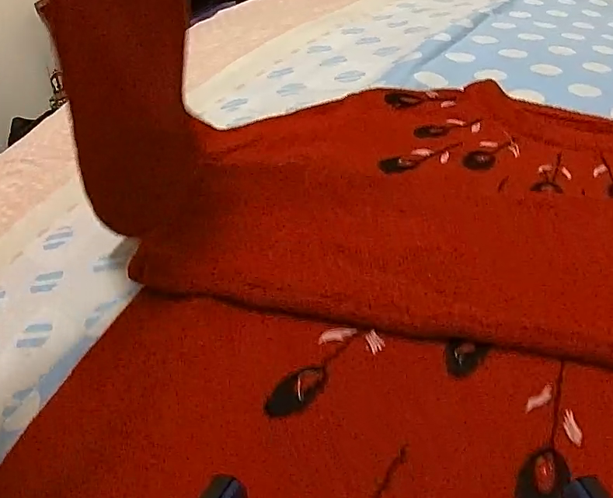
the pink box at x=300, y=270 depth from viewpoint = no pink box in view
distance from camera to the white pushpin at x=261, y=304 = white pushpin not visible
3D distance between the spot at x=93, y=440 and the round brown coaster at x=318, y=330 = not in frame
the red knitted sweater at x=475, y=253 camera range = 8.5 inches
